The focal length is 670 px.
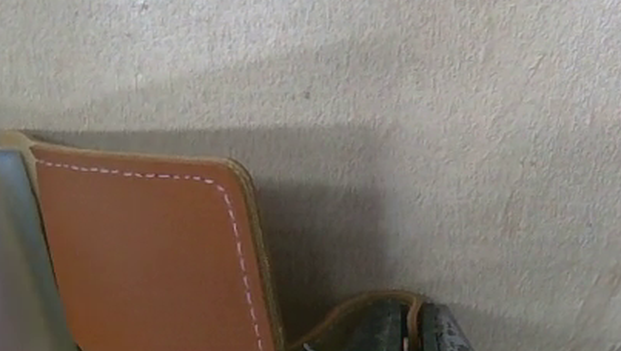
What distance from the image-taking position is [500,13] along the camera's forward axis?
0.13 m

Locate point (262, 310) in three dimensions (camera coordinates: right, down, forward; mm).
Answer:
(-8, 24, 123)

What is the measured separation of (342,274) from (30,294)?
69 mm

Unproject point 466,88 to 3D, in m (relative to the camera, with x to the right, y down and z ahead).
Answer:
(0.032, -0.018, 0.133)

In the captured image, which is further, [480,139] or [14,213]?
[14,213]

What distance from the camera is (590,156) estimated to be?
13.0cm

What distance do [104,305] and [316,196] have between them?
4.9 centimetres

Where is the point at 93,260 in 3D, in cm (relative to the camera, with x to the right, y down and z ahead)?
(-4.3, 1.8, 14.5)

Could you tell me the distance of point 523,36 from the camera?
12.7 cm

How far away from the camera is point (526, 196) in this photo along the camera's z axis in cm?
13.5

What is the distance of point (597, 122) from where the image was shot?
0.13 m

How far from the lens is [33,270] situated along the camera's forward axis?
0.520ft

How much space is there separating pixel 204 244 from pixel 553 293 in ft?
0.24

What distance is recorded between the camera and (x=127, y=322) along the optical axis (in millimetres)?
143

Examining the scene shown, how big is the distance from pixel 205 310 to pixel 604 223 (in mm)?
82

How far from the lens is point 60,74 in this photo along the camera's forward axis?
155 mm

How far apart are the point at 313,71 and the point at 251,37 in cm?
1.4

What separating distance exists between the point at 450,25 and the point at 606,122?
0.04 metres

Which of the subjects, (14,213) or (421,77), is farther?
(14,213)

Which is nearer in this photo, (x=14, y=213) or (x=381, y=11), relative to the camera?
(x=381, y=11)

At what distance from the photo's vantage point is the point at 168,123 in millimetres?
151
